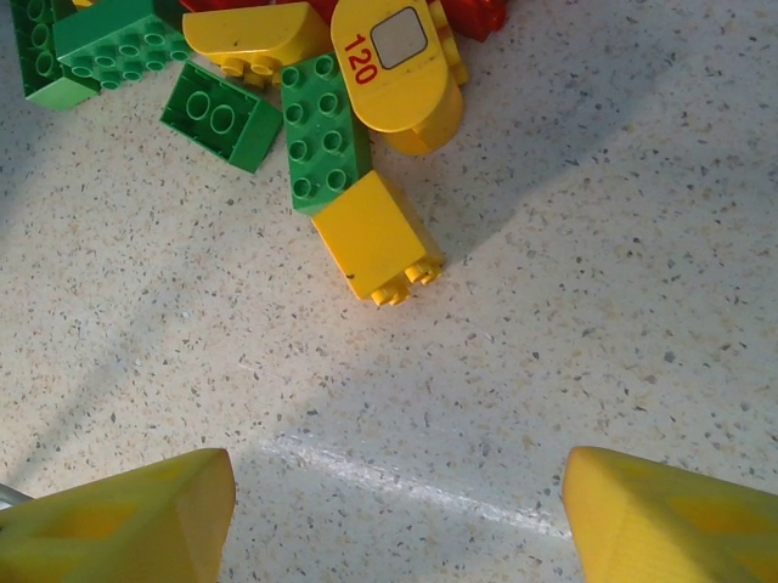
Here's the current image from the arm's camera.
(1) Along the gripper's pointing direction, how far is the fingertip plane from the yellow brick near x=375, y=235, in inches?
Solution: 3.9
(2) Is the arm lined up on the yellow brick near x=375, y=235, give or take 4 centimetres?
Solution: Yes.
